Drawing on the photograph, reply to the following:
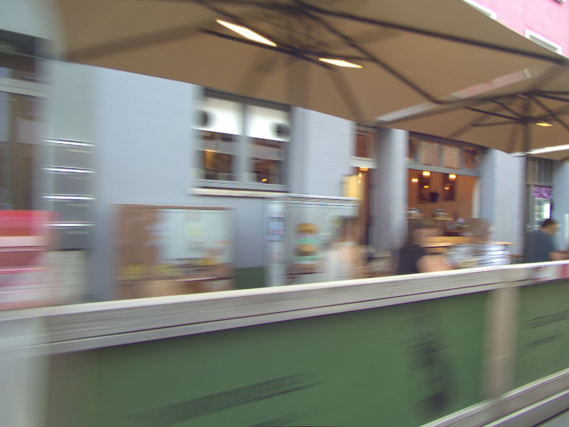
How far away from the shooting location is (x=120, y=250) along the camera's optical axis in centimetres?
455

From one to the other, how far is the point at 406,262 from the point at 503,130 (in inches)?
177

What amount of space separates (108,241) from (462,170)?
26.4ft

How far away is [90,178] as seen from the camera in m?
4.64

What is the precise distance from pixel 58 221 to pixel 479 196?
359 inches

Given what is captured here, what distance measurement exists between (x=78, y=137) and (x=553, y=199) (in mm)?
12771

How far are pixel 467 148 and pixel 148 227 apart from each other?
9.46 metres

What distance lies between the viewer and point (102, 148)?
4741 mm

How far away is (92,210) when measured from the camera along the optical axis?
4723 millimetres

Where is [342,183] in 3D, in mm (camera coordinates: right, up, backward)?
(1068, 529, -6357)

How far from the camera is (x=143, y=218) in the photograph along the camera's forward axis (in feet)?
15.3

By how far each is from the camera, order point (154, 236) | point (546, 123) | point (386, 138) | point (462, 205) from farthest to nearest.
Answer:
point (462, 205), point (386, 138), point (546, 123), point (154, 236)

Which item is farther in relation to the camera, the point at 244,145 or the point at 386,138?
the point at 386,138

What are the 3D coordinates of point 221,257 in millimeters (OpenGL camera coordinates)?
(-901, -598, -5059)

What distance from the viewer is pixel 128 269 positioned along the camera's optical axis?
4.60 m

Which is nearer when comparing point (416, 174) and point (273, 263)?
point (273, 263)

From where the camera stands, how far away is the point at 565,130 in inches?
205

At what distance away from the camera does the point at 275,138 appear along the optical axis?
6204mm

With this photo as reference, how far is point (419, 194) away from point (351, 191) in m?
6.70

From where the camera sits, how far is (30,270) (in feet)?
14.7

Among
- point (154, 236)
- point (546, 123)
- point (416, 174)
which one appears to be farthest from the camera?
point (416, 174)

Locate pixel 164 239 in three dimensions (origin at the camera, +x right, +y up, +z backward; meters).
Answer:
(-1.58, -0.33, -4.75)
